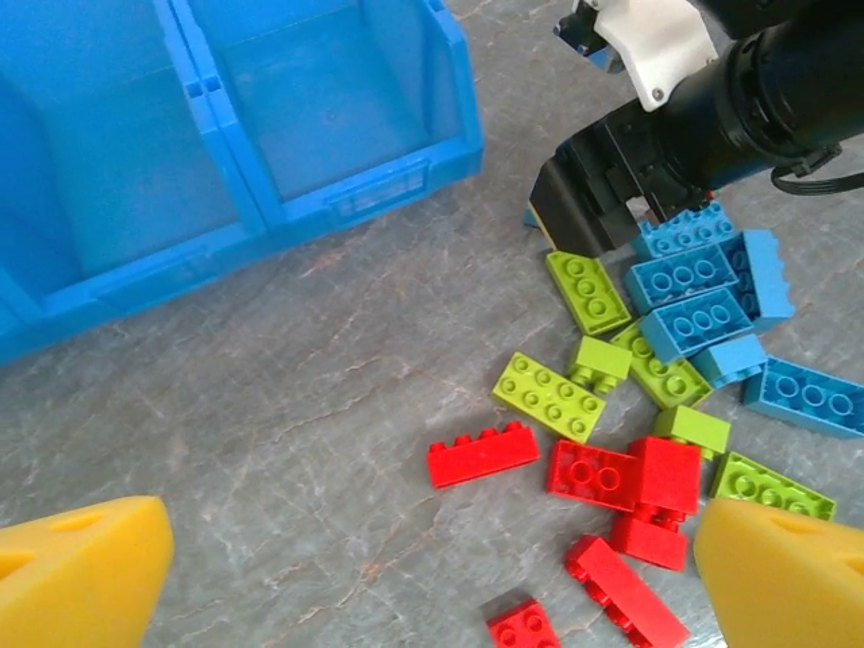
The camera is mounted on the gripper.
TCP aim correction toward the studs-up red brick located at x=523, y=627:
5.0cm to the right, then 20.1cm down
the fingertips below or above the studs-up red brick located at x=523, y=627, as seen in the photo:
above
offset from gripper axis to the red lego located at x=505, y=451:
4.2cm to the right, then 12.8cm down
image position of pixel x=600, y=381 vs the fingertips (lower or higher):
higher
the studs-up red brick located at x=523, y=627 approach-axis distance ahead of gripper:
11.9cm
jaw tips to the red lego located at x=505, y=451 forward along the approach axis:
17.6cm
